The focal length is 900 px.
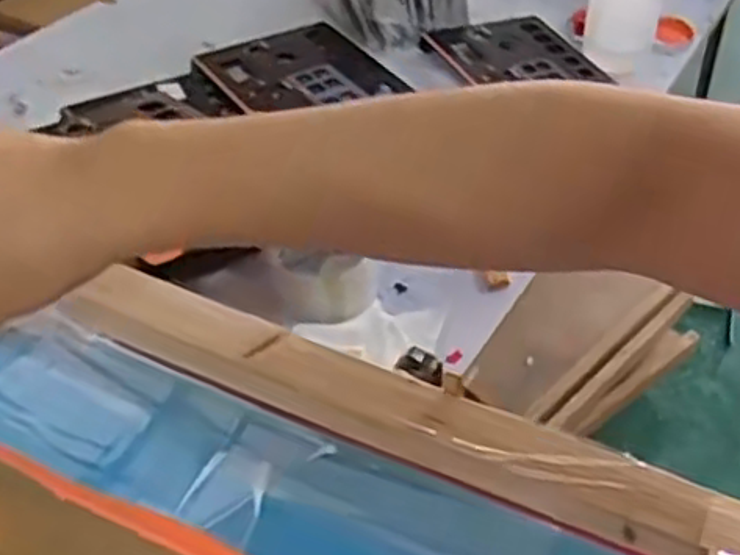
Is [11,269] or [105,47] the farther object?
[105,47]

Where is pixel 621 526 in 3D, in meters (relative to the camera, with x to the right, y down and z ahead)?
(0.114, 0.112, 0.399)

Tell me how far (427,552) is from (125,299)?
0.208 metres

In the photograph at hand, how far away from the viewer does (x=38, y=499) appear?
1.520 feet

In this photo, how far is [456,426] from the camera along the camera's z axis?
434mm

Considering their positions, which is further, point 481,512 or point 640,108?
point 481,512

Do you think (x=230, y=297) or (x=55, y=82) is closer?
(x=230, y=297)

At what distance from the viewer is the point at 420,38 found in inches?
37.30

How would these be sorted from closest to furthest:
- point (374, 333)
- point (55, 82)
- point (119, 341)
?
point (119, 341) → point (374, 333) → point (55, 82)

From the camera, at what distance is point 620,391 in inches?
48.52

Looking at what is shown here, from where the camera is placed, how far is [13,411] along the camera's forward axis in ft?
1.641

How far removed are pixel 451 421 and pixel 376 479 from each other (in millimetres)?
48

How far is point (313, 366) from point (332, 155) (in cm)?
12.6

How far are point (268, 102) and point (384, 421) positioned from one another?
0.507 m

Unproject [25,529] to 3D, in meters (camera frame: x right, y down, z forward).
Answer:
(-0.150, 0.112, 0.453)

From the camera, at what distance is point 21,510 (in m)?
0.460

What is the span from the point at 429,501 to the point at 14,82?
660 millimetres

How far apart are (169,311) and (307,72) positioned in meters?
0.462

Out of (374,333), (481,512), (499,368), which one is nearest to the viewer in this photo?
(481,512)

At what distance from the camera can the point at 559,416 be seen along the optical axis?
1248 mm

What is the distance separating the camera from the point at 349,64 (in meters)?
0.926

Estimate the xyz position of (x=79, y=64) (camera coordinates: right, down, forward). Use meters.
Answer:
(-0.290, -0.220, 0.979)

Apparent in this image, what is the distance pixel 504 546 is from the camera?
1.369 feet
